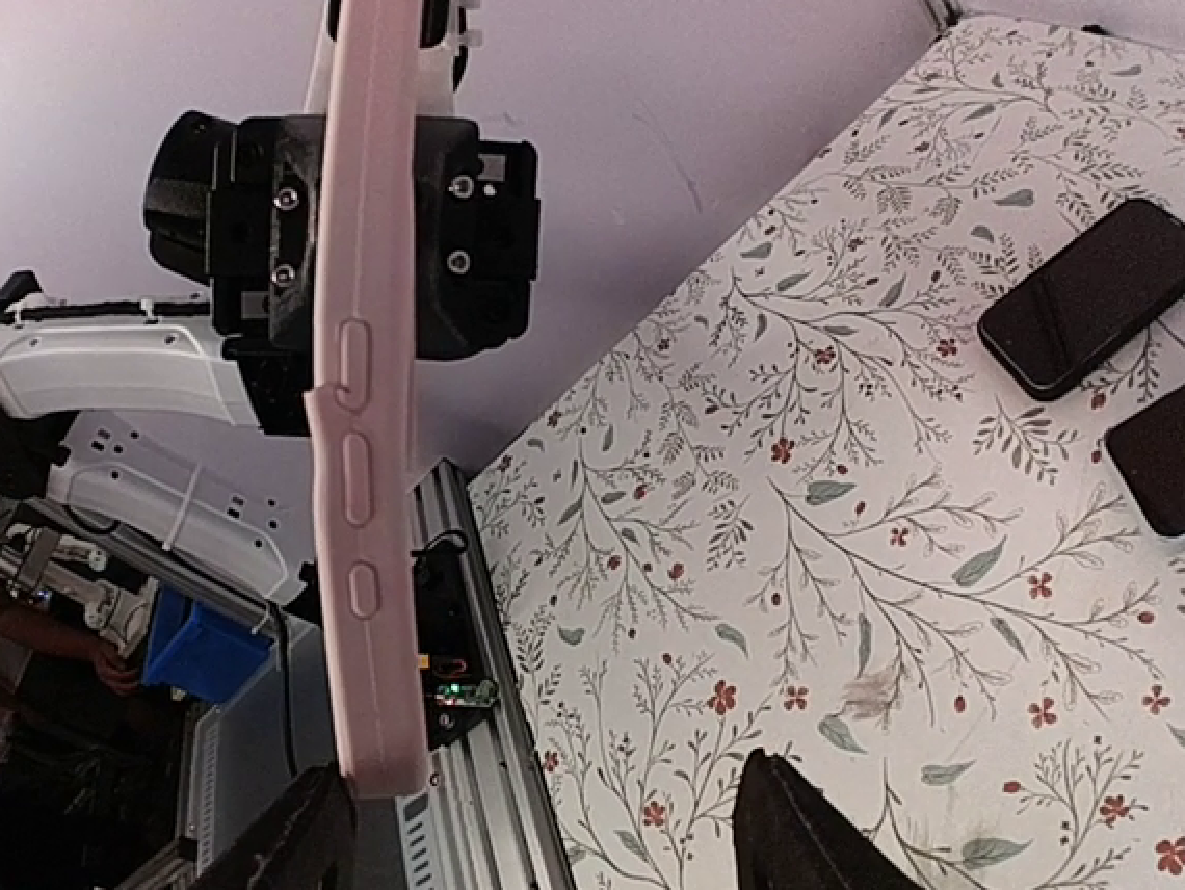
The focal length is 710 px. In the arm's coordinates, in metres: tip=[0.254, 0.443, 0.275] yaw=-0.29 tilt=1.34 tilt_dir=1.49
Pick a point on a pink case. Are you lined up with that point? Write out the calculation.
Pink case: at (360, 410)
Spot straight below the gripper: (944, 887)
Offset right in the picture ~ 0.013 m, ignoring height (the point only appears left of the landing spot because of the viewpoint)
Offset up in the picture ~ 0.033 m
Picture right, in the arm's axes = (cos(yaw), sin(yaw)) = (cos(-0.29), sin(-0.29)) = (0.958, -0.286)
Picture up, in the arm's axes = (-sin(yaw), cos(yaw)) = (0.286, 0.958)
Move = offset right * picture right + offset up * picture up = 0.013 * (0.958, -0.286) + 0.033 * (0.286, 0.958) = (0.022, 0.028) m
Target = tip + move = (0.254, 0.443) + (0.022, 0.028) = (0.276, 0.471) m
Distance to move = sqrt(0.022**2 + 0.028**2) = 0.036 m
Lined up (within 0.02 m)? 0.036 >= 0.02, so no
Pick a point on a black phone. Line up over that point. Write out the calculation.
Black phone: at (1063, 321)
Spot straight below the gripper: (944, 887)
Offset right in the picture ~ 0.176 m
Offset up in the picture ~ 0.239 m
Picture right, in the arm's axes = (cos(yaw), sin(yaw)) = (cos(-0.29), sin(-0.29)) = (0.958, -0.286)
Picture up, in the arm's axes = (-sin(yaw), cos(yaw)) = (0.286, 0.958)
Move = offset right * picture right + offset up * picture up = 0.176 * (0.958, -0.286) + 0.239 * (0.286, 0.958) = (0.237, 0.179) m
Target = tip + move = (0.254, 0.443) + (0.237, 0.179) = (0.491, 0.622) m
Distance to move = sqrt(0.237**2 + 0.179**2) = 0.297 m
Lined up before the move (within 0.02 m)? 0.297 >= 0.02, so no
